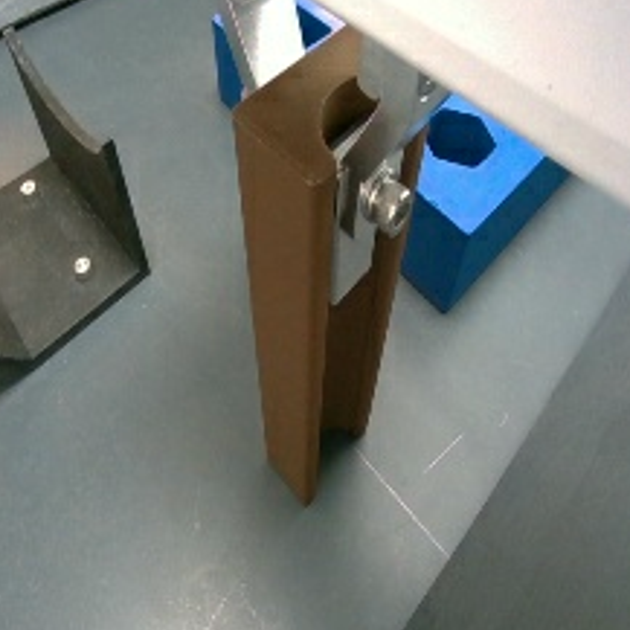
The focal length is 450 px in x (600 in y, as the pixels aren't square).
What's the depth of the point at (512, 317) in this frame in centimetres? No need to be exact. 27 cm
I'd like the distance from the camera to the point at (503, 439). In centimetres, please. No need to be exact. 24 cm
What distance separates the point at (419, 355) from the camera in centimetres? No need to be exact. 26 cm
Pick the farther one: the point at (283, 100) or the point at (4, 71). The point at (4, 71)
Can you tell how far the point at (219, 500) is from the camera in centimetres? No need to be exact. 22 cm
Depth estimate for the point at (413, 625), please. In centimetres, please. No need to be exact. 18 cm
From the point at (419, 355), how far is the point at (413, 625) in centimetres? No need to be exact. 11 cm
